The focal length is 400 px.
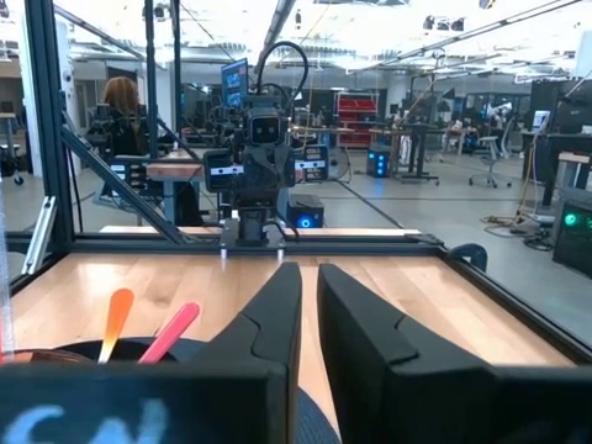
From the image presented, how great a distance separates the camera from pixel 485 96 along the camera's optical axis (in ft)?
17.093

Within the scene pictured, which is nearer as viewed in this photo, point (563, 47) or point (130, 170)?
point (130, 170)

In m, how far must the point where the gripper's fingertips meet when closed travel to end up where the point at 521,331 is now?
0.532

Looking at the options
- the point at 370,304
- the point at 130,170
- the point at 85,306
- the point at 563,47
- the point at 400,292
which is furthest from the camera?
the point at 563,47

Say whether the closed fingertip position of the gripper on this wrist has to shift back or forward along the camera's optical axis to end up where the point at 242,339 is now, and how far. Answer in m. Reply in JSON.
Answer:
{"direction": "back", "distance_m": 0.046}

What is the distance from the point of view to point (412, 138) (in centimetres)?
524.5

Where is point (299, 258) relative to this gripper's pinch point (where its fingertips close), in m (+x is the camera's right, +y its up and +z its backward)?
(0.001, -0.053, -0.675)

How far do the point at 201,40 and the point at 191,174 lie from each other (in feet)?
10.401

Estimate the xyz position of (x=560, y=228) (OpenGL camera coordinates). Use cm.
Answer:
(218.5, -5.5, -343.5)

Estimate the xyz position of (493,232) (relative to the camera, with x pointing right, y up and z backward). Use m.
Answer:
(1.922, -0.101, -4.013)

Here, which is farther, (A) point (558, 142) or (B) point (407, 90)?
(B) point (407, 90)

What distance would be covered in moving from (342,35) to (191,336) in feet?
16.444

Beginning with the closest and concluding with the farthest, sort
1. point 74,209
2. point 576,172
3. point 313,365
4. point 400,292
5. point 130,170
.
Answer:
point 313,365 < point 400,292 < point 74,209 < point 130,170 < point 576,172

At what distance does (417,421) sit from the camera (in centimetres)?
5.2

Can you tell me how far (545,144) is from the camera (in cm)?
369.4

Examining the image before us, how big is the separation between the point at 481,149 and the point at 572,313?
3248 millimetres

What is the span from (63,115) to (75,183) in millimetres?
135

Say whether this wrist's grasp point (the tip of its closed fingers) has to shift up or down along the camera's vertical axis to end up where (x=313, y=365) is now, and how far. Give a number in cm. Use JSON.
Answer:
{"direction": "down", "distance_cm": 14.3}

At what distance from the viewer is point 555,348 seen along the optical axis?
49.9 cm

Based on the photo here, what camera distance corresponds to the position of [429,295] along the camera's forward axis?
0.635 metres

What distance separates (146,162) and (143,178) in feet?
0.340

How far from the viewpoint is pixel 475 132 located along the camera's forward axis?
5258mm

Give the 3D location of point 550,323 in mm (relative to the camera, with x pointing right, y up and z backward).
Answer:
(328, -131, -534)

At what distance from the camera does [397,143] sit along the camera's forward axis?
5.192 metres

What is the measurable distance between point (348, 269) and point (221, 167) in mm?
297

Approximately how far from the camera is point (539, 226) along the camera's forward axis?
4004mm

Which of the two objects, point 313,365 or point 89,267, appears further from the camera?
point 89,267
